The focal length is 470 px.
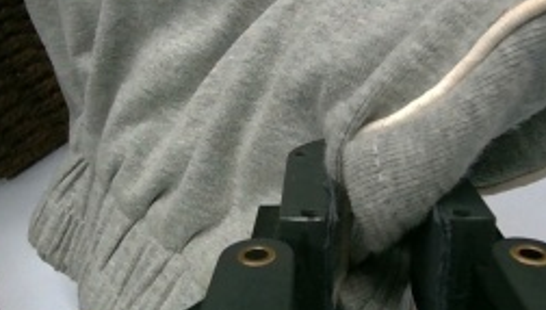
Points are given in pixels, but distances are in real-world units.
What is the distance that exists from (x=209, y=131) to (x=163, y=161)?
0.081 ft

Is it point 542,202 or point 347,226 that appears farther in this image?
point 542,202

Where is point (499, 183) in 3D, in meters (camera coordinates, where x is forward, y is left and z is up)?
(0.100, -0.050, -0.006)

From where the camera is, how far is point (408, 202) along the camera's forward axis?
0.256ft

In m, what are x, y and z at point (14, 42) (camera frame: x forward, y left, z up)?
(0.319, 0.165, 0.072)

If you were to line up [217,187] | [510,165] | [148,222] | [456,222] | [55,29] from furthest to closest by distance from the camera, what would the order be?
1. [55,29]
2. [148,222]
3. [217,187]
4. [510,165]
5. [456,222]

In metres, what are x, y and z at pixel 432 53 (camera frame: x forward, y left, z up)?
(0.076, -0.027, 0.017)

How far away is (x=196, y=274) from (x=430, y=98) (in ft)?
0.276

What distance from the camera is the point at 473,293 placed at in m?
0.072

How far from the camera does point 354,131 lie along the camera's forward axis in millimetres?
84

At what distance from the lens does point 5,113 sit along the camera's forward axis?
337 mm

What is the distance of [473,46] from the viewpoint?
0.072m

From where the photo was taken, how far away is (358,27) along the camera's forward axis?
9.1 centimetres

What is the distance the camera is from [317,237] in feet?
0.238

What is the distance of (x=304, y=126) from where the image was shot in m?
0.105

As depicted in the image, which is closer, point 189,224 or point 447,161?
point 447,161

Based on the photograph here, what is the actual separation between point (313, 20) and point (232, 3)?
1.90 inches

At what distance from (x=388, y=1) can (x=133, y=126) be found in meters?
0.114

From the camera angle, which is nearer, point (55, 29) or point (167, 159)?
point (167, 159)

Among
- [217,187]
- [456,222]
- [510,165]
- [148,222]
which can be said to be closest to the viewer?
[456,222]

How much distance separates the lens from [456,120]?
0.238ft

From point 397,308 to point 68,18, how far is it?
17.7 cm

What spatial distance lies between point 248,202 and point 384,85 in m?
0.058
